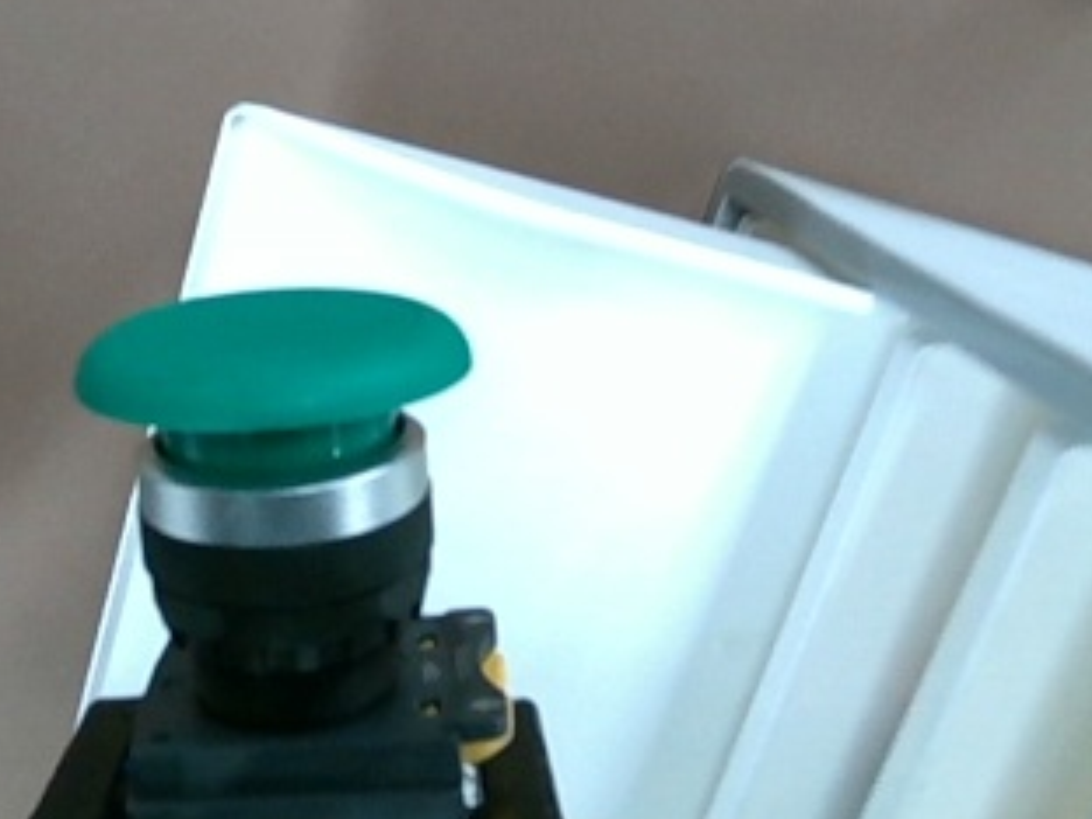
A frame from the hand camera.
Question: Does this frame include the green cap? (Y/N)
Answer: Y

